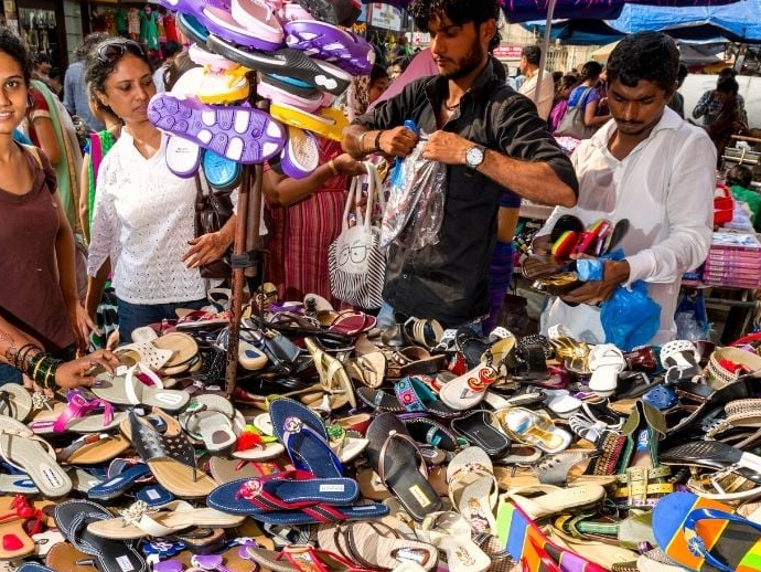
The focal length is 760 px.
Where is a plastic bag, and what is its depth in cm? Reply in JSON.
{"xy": [414, 201], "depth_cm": 190.8}
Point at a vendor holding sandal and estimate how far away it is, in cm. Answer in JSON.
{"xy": [641, 191], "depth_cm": 197.1}
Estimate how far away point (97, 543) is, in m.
1.247
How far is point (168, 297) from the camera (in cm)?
217.1
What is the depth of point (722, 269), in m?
3.103
